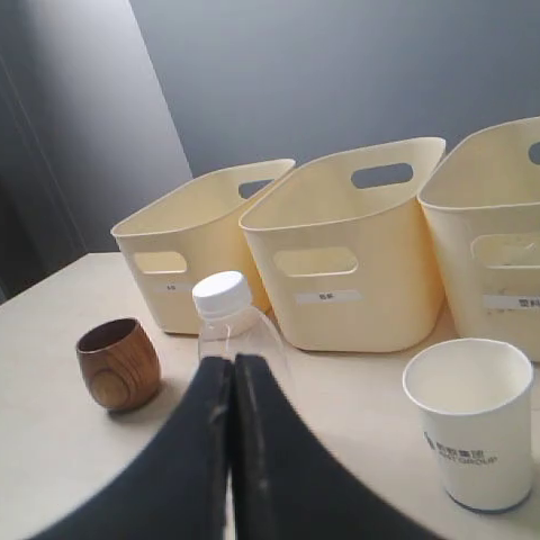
Q1. Which direction and how far sideways to align the fingertips with the bottle at column 228, row 315, in millimetres?
A1. Left 2 millimetres.

Q2. find the forward offset of the bottle at column 228, row 315 from the fingertips along the gripper's axis
In millimetres, please.
A2. 239 millimetres.

